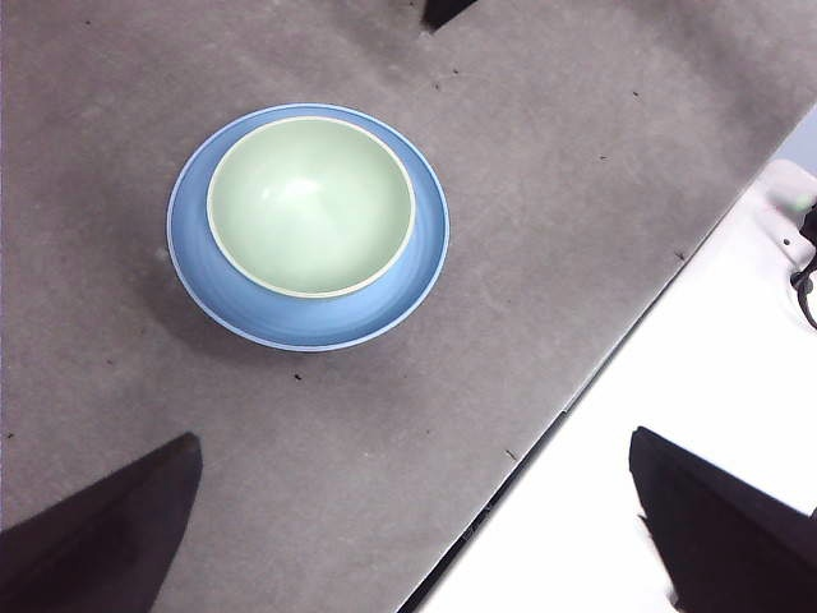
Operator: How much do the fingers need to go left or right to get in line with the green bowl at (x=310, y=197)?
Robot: 0.085 m left
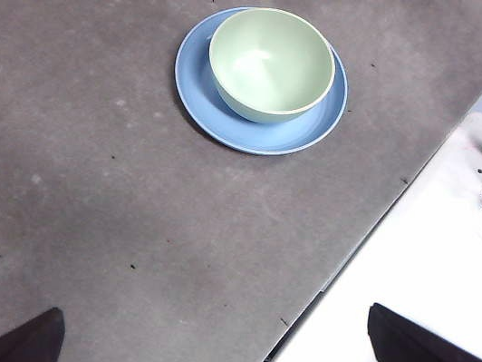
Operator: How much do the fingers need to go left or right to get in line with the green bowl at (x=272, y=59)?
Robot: 0.064 m right
